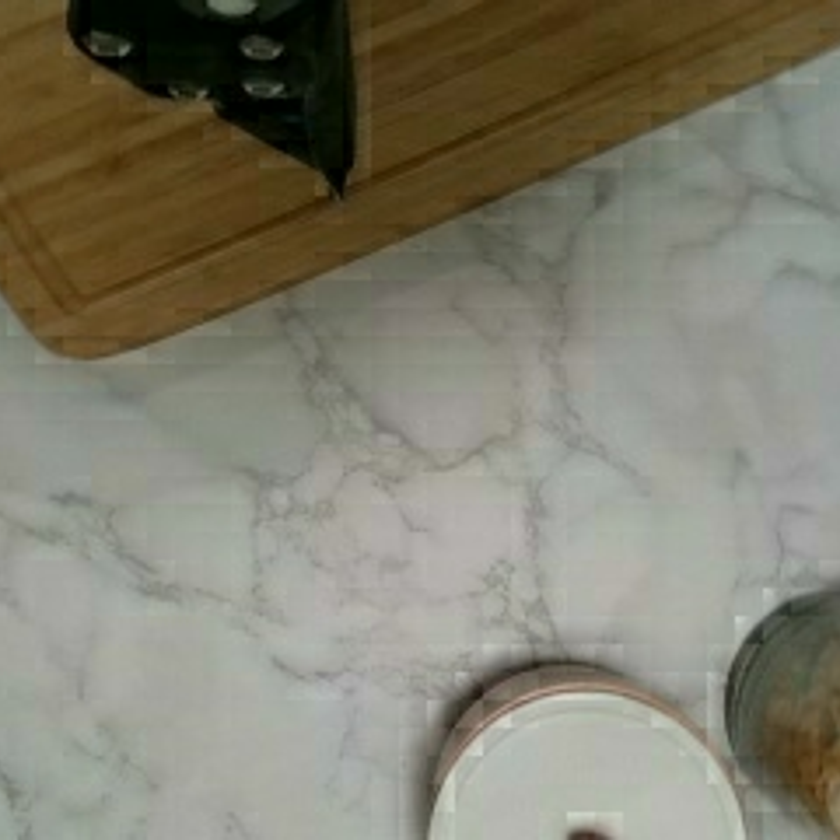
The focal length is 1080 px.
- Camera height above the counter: 44 cm
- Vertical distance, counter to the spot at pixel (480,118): 2 cm
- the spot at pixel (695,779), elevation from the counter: 6 cm
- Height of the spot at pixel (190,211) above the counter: 2 cm
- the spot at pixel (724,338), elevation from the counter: 0 cm
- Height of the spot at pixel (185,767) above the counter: 0 cm
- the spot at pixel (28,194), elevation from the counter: 2 cm
